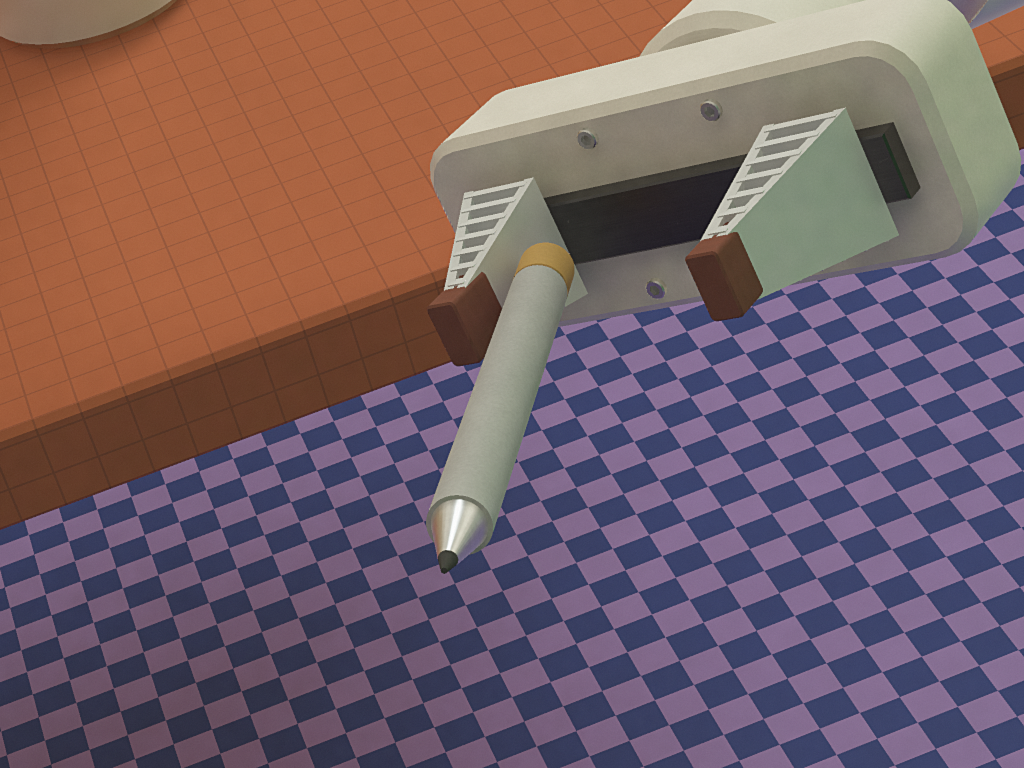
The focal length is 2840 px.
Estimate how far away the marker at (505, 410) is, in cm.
55.9
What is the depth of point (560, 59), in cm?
87.2
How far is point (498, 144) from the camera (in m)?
0.652
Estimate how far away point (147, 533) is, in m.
2.215
